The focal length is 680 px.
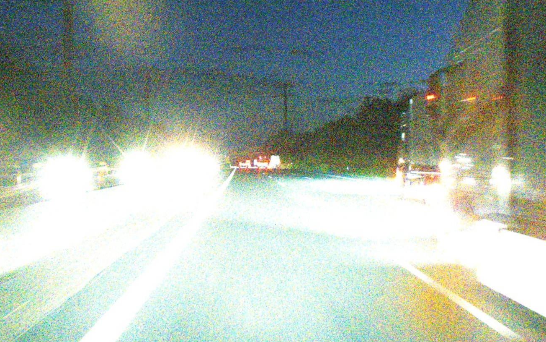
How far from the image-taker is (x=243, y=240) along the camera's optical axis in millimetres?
12975

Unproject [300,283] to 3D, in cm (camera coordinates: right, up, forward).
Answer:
(34, -134, 850)

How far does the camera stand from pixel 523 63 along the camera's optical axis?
699 cm

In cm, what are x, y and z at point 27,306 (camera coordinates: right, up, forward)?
(-254, -133, 698)

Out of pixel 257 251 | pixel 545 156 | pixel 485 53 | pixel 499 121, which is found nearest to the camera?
pixel 545 156

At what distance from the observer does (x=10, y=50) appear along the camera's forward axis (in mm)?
74302

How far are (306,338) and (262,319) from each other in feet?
2.75

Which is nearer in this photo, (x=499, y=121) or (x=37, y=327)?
(x=37, y=327)

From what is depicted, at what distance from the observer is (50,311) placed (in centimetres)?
670

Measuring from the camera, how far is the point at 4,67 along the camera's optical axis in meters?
74.4

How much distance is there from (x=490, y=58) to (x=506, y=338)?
3.52m

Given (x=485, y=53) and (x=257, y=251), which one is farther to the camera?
(x=257, y=251)

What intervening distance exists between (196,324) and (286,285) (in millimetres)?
2161

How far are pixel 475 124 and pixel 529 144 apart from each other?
1.71 metres

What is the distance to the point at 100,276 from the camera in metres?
8.69

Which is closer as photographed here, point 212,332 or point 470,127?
point 212,332

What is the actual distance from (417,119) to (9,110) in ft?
209

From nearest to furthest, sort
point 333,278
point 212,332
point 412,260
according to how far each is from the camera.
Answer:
1. point 212,332
2. point 333,278
3. point 412,260

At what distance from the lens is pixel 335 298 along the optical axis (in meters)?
7.52

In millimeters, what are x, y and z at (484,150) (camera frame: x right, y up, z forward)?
(2489, 231, 7994)

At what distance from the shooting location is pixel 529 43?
6.84 m

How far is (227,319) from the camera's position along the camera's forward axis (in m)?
6.47

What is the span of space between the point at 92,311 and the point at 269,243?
5.91 metres
